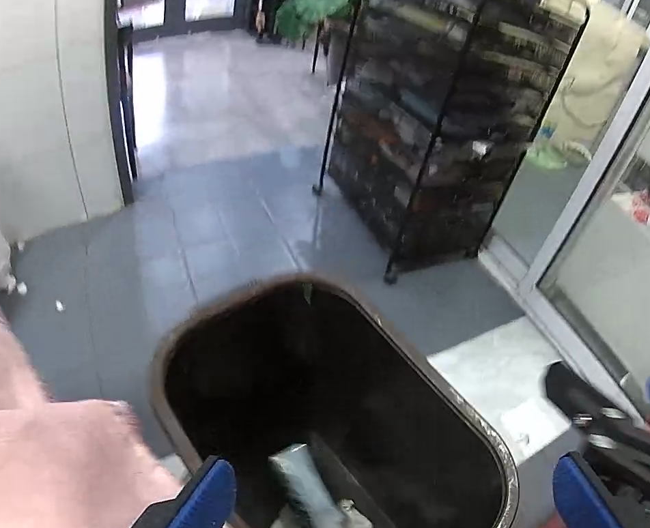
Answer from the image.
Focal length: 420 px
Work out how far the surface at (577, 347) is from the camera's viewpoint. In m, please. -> 0.982 m
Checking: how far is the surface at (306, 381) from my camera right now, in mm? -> 501 mm
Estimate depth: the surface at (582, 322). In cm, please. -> 102.5 cm
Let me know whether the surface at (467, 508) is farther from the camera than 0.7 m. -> No
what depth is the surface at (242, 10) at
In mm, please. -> 3582 mm
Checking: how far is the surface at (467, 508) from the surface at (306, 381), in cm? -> 24.8 cm
